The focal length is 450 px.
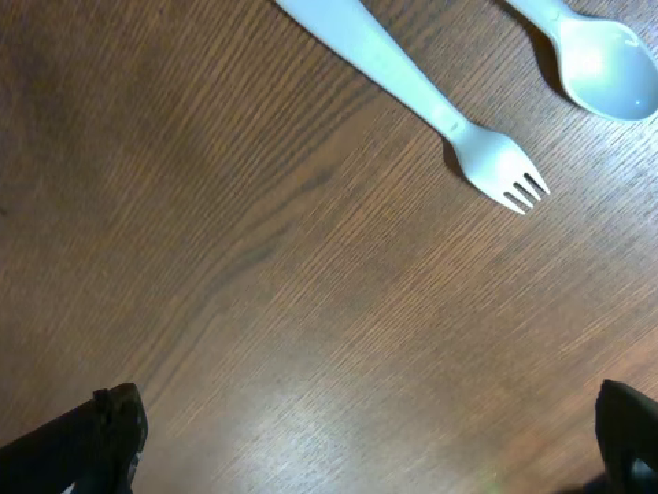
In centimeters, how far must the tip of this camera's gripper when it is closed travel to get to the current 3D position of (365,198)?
13.7

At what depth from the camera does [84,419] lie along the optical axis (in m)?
0.08

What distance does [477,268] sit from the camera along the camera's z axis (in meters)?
0.24

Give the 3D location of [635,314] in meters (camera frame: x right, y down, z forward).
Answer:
(0.184, 0.041, 0.253)

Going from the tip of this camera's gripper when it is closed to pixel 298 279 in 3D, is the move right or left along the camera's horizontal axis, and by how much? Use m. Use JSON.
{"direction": "left", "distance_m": 0.023}

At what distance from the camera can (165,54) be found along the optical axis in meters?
0.19

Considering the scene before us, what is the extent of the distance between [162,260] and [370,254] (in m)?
0.11

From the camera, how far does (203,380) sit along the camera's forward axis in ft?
0.91

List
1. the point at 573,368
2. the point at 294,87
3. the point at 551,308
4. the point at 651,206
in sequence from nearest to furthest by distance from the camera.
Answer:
the point at 294,87 < the point at 651,206 < the point at 551,308 < the point at 573,368

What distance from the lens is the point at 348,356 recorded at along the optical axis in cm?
26.8

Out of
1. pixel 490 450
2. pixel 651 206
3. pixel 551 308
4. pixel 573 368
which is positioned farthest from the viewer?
pixel 490 450

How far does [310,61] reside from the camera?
0.616 feet

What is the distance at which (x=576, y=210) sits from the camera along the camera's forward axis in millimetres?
221

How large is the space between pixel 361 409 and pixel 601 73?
23.1cm

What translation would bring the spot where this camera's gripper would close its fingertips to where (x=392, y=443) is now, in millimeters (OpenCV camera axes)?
(38, 103, 212)

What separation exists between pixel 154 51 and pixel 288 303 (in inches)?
5.41

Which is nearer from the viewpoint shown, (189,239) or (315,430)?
(189,239)

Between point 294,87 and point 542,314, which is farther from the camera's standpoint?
point 542,314

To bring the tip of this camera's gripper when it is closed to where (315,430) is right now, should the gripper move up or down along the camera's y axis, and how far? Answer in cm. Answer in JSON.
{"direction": "down", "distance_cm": 8.9}

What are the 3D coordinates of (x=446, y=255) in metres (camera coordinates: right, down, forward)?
(0.063, 0.005, 0.234)

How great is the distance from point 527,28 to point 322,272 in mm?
148

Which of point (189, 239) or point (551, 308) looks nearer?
point (189, 239)

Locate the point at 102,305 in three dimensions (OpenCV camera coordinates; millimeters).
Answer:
(-123, 32, 250)

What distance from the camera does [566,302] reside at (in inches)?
9.79

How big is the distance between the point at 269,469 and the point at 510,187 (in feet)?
0.83

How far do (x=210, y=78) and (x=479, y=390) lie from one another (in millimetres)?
239

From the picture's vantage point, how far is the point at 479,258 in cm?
23.5
